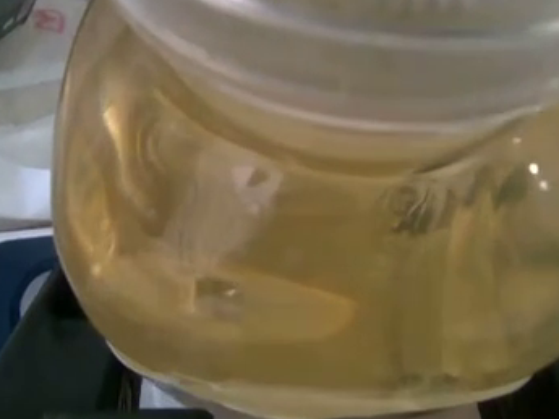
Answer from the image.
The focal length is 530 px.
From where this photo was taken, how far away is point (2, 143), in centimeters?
19.7

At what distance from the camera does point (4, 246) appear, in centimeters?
15.4

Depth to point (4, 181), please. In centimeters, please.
16.7

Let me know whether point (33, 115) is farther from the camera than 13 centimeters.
Yep.

